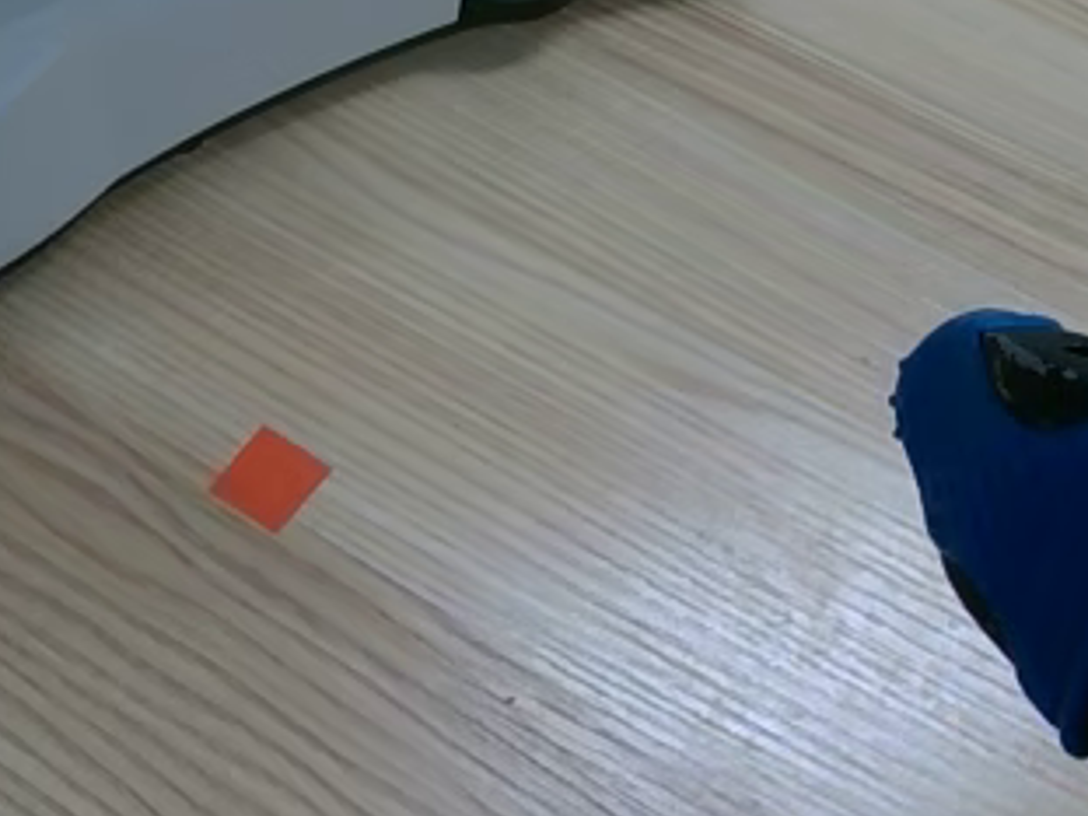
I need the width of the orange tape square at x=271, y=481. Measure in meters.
0.019 metres

